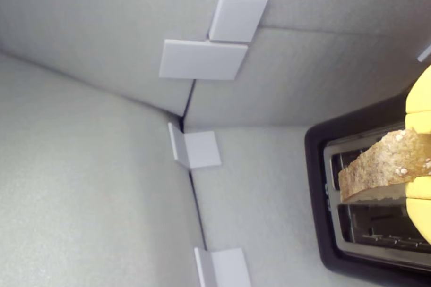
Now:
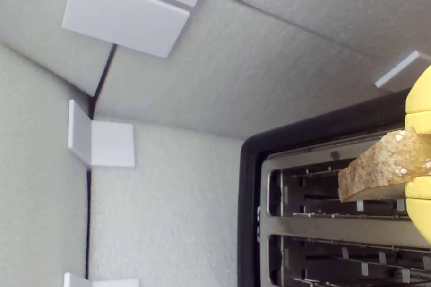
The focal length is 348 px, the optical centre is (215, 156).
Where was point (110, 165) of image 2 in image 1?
[204, 166]
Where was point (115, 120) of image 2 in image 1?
[200, 130]
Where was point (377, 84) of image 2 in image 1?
[420, 58]
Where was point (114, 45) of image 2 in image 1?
[194, 80]
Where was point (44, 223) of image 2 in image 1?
[174, 216]
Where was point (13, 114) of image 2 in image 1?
[139, 145]
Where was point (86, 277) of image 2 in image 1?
[206, 249]
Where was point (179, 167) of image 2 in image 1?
[255, 158]
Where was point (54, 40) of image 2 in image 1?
[153, 86]
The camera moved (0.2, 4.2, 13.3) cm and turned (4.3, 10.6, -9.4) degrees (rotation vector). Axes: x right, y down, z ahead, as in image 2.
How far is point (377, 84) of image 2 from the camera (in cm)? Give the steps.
Same point in image 1: (420, 58)
Lens distortion: small
With the camera's turn undone = (420, 58) rotated by (-4.3, -10.6, 9.4) degrees = (349, 119)
Shift in y = 119 - 84 = 35 px
Pixels from centre = 119 - 156 = -37 px
Depth = (focal length · move down - pixels from centre · move ahead) / shift = (348 · 4.2 - (-37) · 13.3) / 35 = (1461.6 - (-492.1)) / 35 = 1953.7 / 35 = 55.8 cm
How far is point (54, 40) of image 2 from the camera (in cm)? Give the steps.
Same point in image 1: (153, 86)
Lens distortion: small
With the camera's turn undone = (153, 86) rotated by (-4.3, -10.6, 9.4) degrees = (96, 95)
Shift in y = 95 - 40 = 55 px
Pixels from centre = 95 - 156 = -61 px
Depth = (focal length · move down - pixels from centre · move ahead) / shift = (348 · 4.2 - (-61) · 13.3) / 55 = (1461.6 - (-811.3)) / 55 = 2272.9 / 55 = 41.3 cm
